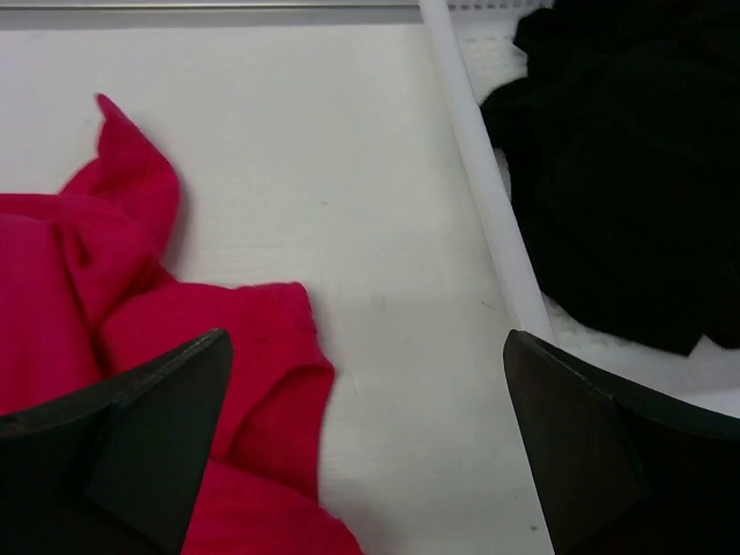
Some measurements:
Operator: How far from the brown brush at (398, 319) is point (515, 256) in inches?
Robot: Not visible
